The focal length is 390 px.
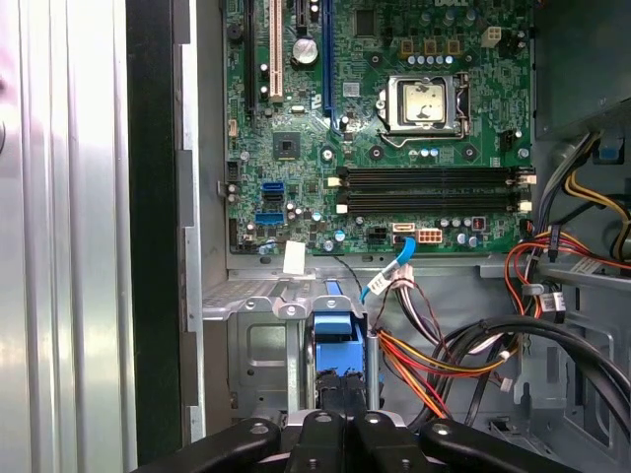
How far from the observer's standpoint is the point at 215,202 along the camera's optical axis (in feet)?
0.930

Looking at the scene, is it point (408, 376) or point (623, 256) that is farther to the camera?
point (623, 256)

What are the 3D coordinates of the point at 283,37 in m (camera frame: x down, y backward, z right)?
(-0.162, -0.309, -0.025)

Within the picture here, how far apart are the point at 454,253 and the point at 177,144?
23.7cm

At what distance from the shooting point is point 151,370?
0.518ft

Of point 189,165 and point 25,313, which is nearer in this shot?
point 189,165

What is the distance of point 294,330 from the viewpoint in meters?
0.178

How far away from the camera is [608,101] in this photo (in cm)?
24.2

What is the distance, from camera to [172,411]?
158 mm

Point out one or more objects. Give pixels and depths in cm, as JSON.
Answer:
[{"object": "disk", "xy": [340, 350], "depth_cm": 17.5}]

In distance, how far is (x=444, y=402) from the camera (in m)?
0.268

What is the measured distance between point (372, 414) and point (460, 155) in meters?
0.250

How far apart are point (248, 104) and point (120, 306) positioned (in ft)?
0.661

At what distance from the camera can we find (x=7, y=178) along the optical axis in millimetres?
331

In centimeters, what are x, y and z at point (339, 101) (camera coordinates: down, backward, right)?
(-11.2, -31.4, 2.0)

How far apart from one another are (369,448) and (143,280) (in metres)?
0.108

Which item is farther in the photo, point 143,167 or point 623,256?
point 623,256

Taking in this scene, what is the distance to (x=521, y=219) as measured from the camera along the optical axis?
31.3 cm
